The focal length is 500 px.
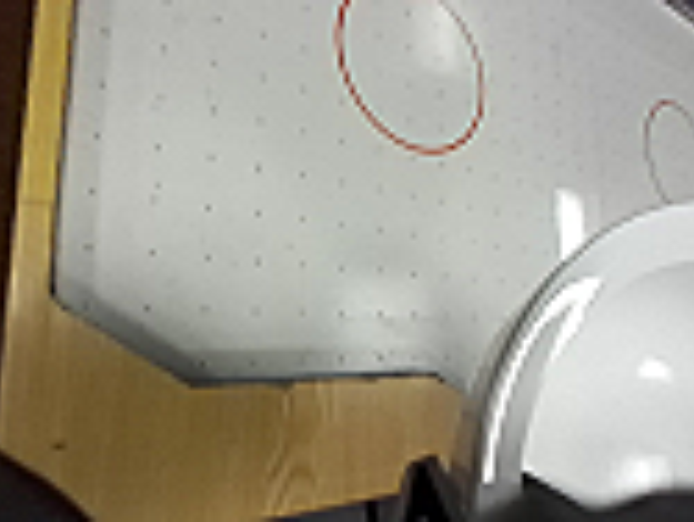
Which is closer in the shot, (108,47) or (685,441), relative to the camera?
(685,441)

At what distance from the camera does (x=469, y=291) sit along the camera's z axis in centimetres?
33.4

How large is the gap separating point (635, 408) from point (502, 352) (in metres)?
0.061

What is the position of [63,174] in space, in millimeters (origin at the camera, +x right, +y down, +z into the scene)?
(-122, -37, 224)

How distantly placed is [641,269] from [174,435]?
0.189 m

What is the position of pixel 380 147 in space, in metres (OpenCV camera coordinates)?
(0.021, -0.071, 0.312)

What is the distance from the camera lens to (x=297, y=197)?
0.915ft

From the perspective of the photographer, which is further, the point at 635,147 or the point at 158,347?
the point at 635,147

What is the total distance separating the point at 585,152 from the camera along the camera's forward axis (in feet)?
1.394

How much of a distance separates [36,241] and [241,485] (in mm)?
134

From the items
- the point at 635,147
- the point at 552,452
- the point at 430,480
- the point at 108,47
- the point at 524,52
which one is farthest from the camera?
the point at 635,147

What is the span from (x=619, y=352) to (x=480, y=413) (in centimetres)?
5.6

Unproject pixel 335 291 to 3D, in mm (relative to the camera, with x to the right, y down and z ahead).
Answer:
(-6, 17, 283)

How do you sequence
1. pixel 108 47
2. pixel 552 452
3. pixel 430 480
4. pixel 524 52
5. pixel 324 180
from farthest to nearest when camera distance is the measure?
1. pixel 524 52
2. pixel 324 180
3. pixel 108 47
4. pixel 552 452
5. pixel 430 480

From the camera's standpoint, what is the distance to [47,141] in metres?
0.206

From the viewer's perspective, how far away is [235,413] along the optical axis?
0.232 metres

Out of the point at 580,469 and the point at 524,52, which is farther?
the point at 524,52

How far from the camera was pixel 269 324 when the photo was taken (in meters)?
0.261

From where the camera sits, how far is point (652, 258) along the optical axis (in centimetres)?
12.6

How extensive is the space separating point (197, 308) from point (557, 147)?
315mm

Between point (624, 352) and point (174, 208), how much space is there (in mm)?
199

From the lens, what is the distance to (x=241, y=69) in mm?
272

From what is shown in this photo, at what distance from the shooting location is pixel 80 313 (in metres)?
0.220
